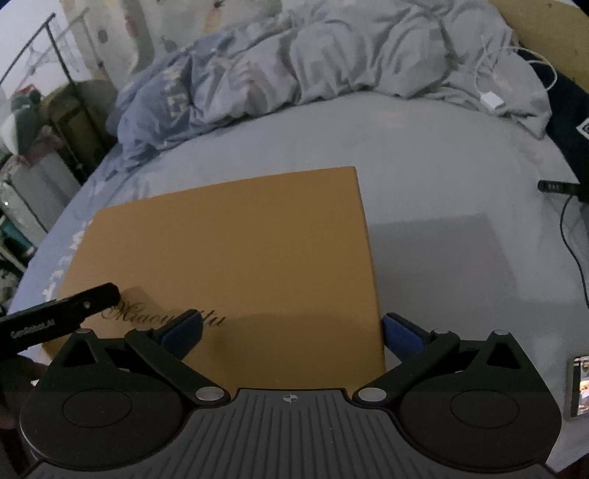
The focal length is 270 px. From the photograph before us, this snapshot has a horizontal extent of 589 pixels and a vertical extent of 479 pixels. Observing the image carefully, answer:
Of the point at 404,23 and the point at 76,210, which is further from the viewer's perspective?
the point at 76,210

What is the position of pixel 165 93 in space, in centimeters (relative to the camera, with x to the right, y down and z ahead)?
(-41.9, -50.6, 74.3)

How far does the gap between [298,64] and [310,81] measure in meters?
0.073

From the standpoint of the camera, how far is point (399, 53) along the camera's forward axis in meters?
0.596

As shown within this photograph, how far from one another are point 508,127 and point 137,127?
3.487 feet

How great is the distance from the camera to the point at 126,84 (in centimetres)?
110.3

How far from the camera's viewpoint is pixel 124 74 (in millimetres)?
1092

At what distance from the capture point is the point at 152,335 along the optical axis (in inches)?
3.50

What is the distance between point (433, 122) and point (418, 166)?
0.630ft

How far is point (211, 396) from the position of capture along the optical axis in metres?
0.056

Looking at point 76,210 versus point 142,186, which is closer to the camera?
point 142,186

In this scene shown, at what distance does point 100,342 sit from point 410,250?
0.344m

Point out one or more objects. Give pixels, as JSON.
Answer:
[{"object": "phone", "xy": [581, 387]}, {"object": "clothes rack", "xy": [57, 51]}, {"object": "dark garment", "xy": [569, 121]}]

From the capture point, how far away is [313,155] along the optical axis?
0.534m

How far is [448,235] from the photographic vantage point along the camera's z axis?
33.2 cm

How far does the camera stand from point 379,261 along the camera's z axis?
1.109 feet

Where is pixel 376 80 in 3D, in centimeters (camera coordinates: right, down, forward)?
(24.4, -47.9, 66.9)

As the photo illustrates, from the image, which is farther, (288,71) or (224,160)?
(288,71)
